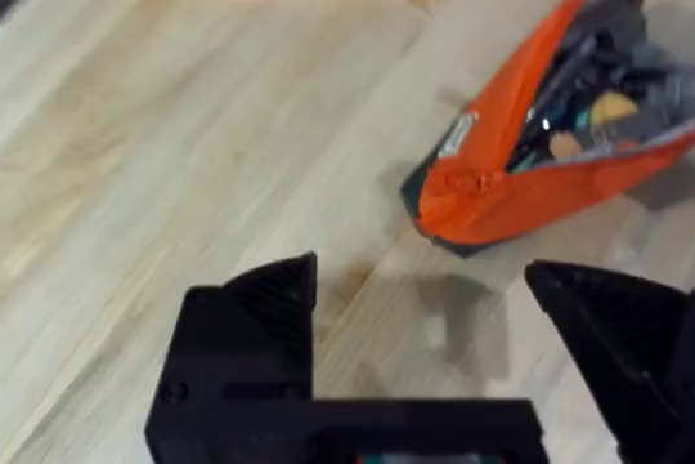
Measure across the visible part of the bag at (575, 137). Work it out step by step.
True size ≈ 21.1 cm
Endpoints: (471, 255), (656, 46)
Size in pixels = sqrt((656 - 471)^2 + (255 - 46)^2) = 279 px
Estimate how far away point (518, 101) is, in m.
0.296
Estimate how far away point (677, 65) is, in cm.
34.3
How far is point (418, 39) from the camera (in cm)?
41.1
